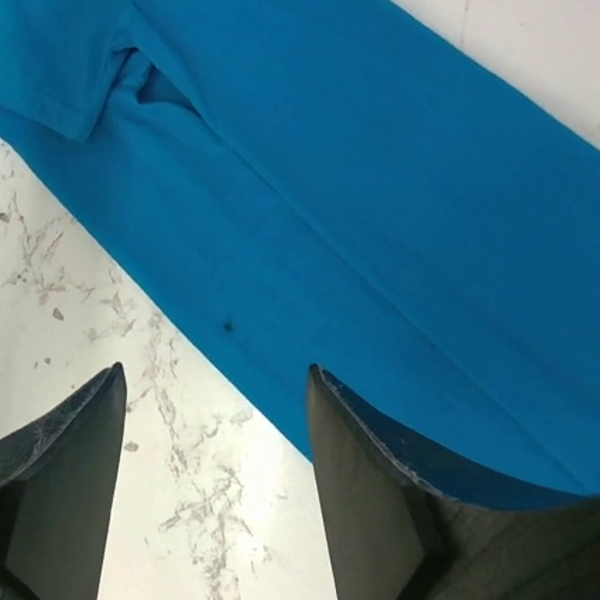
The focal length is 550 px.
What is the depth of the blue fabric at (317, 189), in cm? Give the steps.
Actual size ≈ 21.6 cm
Endpoints: (201, 348), (432, 34)
Apparent size = √((432 - 201)² + (348 - 34)²) = 390 px
Depth = focal length · actual size / apparent size = 550 · 21.6 / 390 = 30.5 cm
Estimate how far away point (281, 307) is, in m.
0.320
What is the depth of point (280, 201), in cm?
32.0
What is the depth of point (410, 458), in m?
0.086
